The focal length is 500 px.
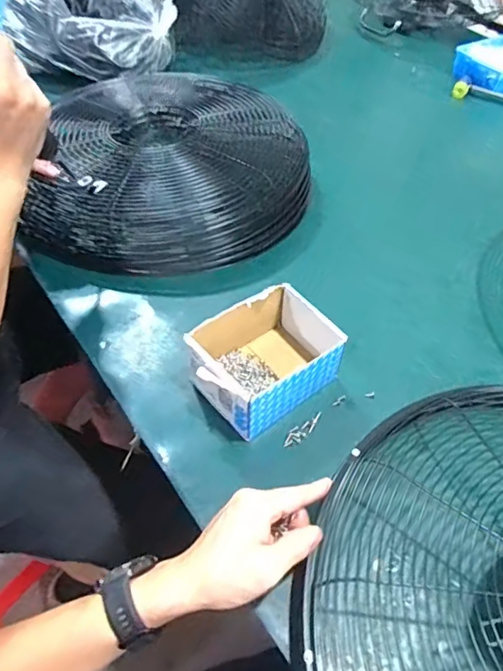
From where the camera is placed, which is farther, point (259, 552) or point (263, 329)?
point (263, 329)

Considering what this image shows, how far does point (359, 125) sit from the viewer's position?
0.88 m

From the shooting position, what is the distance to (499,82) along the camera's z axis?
97.9cm

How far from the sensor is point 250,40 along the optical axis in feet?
3.50

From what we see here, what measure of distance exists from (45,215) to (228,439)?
0.37 meters

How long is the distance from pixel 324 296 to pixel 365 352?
0.10 meters

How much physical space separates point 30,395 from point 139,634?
0.74m

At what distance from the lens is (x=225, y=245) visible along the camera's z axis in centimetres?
66.4

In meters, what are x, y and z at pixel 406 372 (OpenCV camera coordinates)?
(0.182, 0.043, 0.568)

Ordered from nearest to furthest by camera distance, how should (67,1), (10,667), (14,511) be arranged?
(10,667) < (14,511) < (67,1)

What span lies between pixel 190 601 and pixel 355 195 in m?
0.60

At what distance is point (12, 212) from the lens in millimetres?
497

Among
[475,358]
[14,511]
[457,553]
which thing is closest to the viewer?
[457,553]

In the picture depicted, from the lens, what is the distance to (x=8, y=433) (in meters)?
0.69

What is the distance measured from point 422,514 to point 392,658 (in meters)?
0.12

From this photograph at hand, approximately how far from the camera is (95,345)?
1.905ft

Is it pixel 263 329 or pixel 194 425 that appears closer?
pixel 194 425

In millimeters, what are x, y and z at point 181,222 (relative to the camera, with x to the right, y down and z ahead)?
(-87, -146, 659)

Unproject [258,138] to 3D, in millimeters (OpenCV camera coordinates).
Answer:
(13, -284, 726)

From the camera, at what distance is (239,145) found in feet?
2.35

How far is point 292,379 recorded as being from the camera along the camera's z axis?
1.580 ft

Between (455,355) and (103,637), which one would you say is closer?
(103,637)

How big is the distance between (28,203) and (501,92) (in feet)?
2.96
